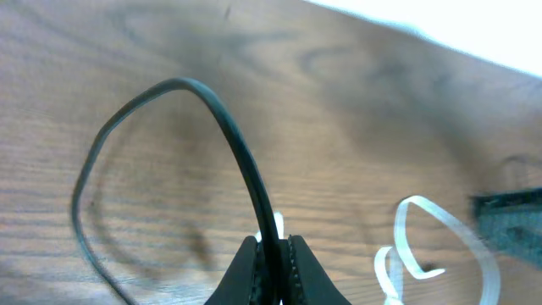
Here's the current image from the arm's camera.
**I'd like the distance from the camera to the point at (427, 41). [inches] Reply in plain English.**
The point at (427, 41) sits 17.8 in from the camera.

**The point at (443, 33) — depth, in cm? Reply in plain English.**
In camera coordinates, the point at (443, 33) has a depth of 44.1 cm.

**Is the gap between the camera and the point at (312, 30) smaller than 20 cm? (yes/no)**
no

